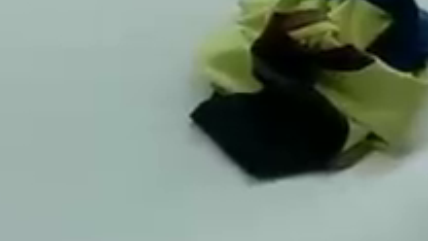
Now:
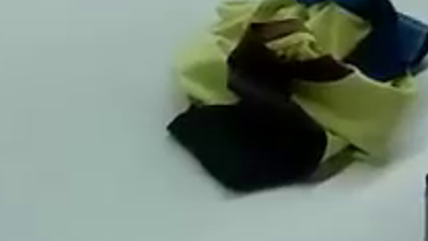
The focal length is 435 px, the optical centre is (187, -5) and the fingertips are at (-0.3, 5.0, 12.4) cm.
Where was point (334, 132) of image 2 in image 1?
[356, 121]
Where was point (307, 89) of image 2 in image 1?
[330, 78]
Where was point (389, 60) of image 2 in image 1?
[410, 51]
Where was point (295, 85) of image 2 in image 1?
[318, 74]
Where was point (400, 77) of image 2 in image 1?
[420, 68]
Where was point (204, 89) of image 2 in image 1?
[228, 77]
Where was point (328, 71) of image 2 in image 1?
[350, 60]
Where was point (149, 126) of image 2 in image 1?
[171, 115]
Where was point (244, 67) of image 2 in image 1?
[267, 56]
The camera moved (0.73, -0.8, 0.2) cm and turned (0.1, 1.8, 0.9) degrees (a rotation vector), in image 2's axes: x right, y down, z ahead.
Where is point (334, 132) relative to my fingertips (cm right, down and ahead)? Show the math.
In image 1: (356, 121)
Lens distortion: significant, but it mostly cancels in the depth
Corrected for the turn = (356, 121) rotated by (-0.1, -1.8, -0.9) degrees = (342, 118)
Shift in y = 118 - 132 = -14 px
Pixels from centre = 118 - (-5) = 123 px
Depth = (focal length * move down - pixels from centre * move ahead) / shift = (435 * (-0.8) - 123 * 0.2) / (-14) = (-348 - 24.6) / (-14) = -372.6 / (-14) = 26.6 cm
Right of the camera ≈ 9.7 cm
Down from the camera ≈ 9.1 cm
Offset = (right, down, depth) - fingertips = (9.7, 9.1, 26.6) - (-0.3, 5.0, 12.4) = (10.0, 4.1, 14.2) cm
Between the fingers? no
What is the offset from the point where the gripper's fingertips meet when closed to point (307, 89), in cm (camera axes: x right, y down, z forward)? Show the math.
In image 1: (330, 78)
Lens distortion: small
Corrected for the turn = (330, 78) rotated by (-0.1, -1.8, -0.9) degrees = (316, 76)
Shift in y = 76 - 89 = -13 px
Pixels from centre = 76 - (-5) = 81 px
Depth = (focal length * move down - pixels from centre * move ahead) / shift = (435 * (-0.8) - 81 * 0.2) / (-13) = (-348 - 16.2) / (-13) = -364.2 / (-13) = 28.0 cm
Right of the camera ≈ 8.0 cm
Down from the camera ≈ 6.3 cm
Offset = (right, down, depth) - fingertips = (8.0, 6.3, 28.0) - (-0.3, 5.0, 12.4) = (8.3, 1.3, 15.6) cm
Between the fingers? no
